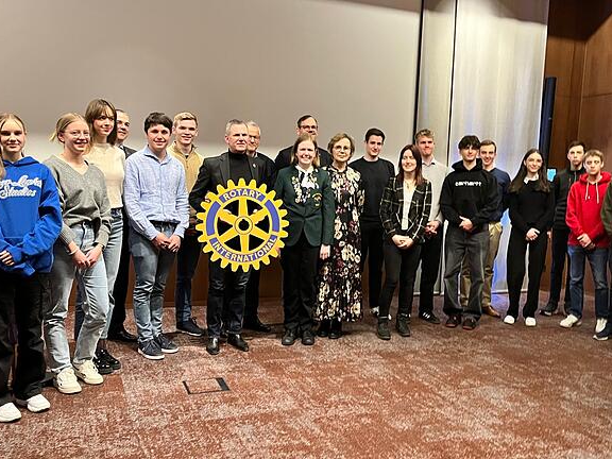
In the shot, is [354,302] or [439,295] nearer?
[354,302]

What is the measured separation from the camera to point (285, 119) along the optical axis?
6.33 m

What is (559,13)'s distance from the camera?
7739mm

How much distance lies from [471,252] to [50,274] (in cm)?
320

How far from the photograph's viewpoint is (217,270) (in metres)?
4.40

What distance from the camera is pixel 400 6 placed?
22.1ft

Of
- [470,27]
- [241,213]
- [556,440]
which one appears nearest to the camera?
[556,440]

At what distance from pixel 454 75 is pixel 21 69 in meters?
3.96

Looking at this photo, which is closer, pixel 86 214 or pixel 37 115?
pixel 86 214

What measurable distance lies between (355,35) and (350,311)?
3092mm

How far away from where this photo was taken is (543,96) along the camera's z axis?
298 inches

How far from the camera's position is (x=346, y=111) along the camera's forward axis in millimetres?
6624

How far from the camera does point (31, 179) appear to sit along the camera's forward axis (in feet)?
10.5

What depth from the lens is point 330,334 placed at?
4896 mm

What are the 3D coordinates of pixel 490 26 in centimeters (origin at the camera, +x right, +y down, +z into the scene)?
(188, -208, 664)

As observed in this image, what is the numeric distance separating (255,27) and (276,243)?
2627mm

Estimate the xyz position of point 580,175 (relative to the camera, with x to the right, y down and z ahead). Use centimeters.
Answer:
(244, -48, 572)

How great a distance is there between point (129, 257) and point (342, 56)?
10.3 ft

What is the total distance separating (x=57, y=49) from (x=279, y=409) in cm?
368

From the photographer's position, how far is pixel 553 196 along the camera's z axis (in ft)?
18.2

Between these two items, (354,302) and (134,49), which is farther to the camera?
(134,49)

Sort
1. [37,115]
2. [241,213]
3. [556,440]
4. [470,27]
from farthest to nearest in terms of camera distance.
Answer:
[470,27] → [37,115] → [241,213] → [556,440]

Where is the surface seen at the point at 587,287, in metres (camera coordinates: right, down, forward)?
(3.24, 0.67, 7.42)
